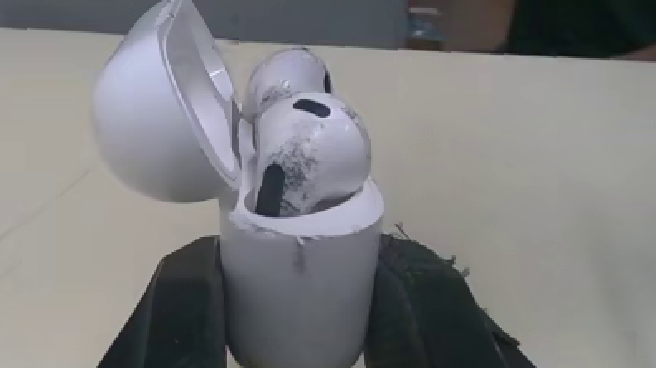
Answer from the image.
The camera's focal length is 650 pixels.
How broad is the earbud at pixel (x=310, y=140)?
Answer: 1.3 cm.
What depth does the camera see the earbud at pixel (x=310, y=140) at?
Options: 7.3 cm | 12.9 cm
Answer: 7.3 cm
